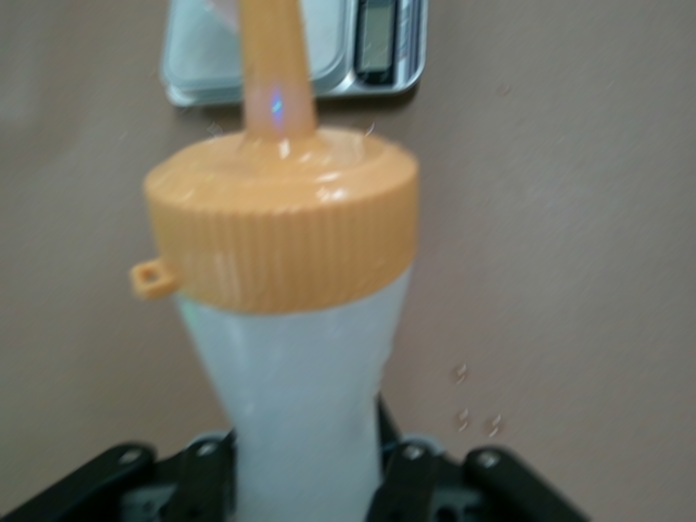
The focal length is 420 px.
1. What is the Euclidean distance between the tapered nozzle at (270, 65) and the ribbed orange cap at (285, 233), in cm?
roughly 3.5cm
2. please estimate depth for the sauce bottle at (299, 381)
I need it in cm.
roughly 10.0cm
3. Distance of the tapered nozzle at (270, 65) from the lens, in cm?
roughly 8.4cm
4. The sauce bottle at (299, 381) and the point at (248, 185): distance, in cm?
roughly 4.7cm
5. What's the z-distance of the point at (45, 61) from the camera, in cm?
roughly 40.3cm
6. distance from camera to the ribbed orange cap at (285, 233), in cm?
roughly 7.9cm
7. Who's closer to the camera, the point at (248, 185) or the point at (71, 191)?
the point at (248, 185)
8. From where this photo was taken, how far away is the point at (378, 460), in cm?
roughly 12.5cm
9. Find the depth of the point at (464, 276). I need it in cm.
roughly 28.4cm
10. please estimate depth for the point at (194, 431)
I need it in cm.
roughly 31.1cm
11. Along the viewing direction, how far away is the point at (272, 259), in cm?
roughly 8.0cm
